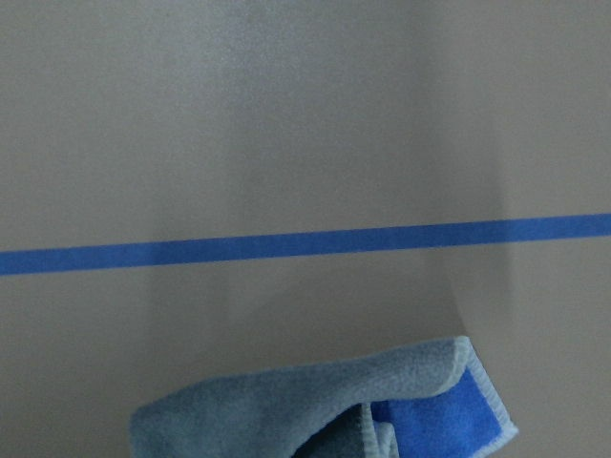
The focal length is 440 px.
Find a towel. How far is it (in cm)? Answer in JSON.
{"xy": [350, 407], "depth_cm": 16.6}
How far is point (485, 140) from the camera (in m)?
0.21
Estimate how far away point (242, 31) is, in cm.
20.3
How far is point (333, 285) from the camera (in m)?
0.20
